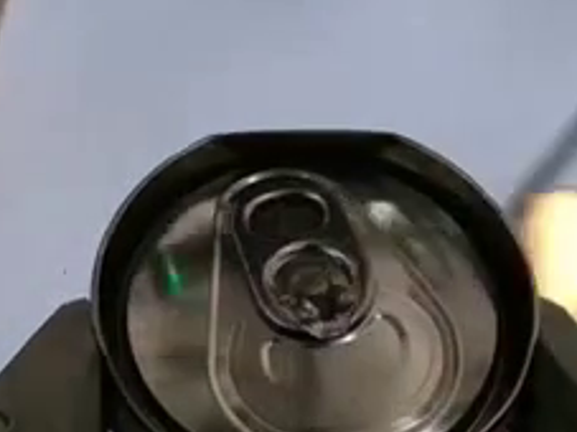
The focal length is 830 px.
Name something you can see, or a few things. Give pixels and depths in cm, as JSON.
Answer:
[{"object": "upright silver beverage can", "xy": [311, 311], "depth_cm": 9.9}]

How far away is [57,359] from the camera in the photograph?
85 millimetres

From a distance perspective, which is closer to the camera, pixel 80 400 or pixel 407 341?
pixel 80 400

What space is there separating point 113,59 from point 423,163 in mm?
319

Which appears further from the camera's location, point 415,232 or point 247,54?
point 247,54

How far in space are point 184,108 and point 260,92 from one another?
40 mm

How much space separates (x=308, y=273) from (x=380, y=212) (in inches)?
0.60

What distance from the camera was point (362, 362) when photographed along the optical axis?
98mm

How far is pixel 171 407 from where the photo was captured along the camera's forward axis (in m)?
0.093

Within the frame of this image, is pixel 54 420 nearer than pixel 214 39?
Yes

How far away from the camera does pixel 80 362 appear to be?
85 millimetres

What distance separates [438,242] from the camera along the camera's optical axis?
108 millimetres

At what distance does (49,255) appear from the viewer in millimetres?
349

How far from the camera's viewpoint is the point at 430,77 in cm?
43.5

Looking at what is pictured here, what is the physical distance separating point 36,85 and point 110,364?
12.82 inches

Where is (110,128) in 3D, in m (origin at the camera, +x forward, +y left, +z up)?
(0.384, 0.084, 0.041)

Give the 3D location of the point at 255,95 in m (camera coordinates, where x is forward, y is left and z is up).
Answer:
(0.408, 0.017, 0.060)

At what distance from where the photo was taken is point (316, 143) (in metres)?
0.114
